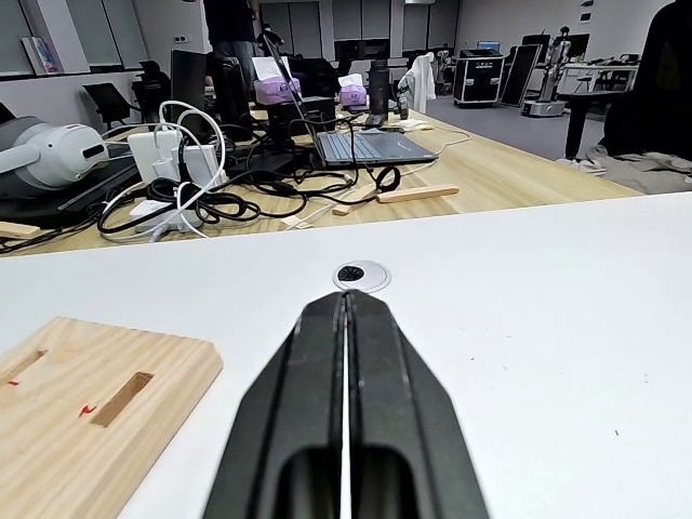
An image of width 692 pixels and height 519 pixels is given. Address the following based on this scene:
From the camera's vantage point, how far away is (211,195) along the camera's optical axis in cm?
45.5

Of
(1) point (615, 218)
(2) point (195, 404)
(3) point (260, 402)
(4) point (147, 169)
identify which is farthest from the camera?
(4) point (147, 169)

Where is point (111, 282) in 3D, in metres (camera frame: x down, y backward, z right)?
(0.004, -0.331, -0.236)

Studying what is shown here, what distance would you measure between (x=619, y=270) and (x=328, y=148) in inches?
24.25

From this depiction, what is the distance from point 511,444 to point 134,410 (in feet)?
0.67

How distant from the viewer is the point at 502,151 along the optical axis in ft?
2.35

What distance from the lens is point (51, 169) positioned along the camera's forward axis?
484 millimetres

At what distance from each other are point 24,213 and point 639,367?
721 mm

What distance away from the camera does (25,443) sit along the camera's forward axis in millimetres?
161

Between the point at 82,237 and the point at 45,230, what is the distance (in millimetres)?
76

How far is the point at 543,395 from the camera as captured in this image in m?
0.20

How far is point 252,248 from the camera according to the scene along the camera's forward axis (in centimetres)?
38.1

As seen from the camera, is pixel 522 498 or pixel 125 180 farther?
pixel 125 180

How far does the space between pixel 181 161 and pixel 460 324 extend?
44.9 cm

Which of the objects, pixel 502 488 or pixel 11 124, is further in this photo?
pixel 11 124

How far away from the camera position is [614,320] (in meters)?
0.26

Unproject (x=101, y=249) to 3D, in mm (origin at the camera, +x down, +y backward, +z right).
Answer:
(-35, -394, -294)

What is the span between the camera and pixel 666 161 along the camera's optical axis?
1208 mm

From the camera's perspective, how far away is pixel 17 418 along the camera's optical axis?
0.17m

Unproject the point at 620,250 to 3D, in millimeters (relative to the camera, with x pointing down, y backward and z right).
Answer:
(-29, -342, 286)

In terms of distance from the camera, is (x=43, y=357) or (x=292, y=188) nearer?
(x=43, y=357)

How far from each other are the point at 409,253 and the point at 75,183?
0.57 metres

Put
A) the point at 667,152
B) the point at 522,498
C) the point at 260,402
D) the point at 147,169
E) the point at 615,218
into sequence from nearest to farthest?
the point at 260,402 → the point at 522,498 → the point at 615,218 → the point at 147,169 → the point at 667,152
